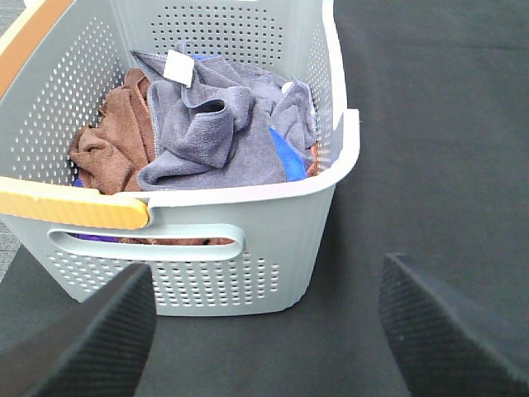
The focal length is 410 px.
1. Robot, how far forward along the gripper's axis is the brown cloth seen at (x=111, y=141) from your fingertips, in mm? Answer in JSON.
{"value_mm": 309}
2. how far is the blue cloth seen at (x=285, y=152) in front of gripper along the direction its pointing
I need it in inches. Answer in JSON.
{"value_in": 12.3}
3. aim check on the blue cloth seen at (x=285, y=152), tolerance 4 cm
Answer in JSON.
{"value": false}
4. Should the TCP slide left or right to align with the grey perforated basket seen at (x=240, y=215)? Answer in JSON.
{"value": "left"}
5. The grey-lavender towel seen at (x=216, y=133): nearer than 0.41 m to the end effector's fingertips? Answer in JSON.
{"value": true}
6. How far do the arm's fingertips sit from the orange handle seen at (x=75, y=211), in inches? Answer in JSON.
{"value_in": 5.7}
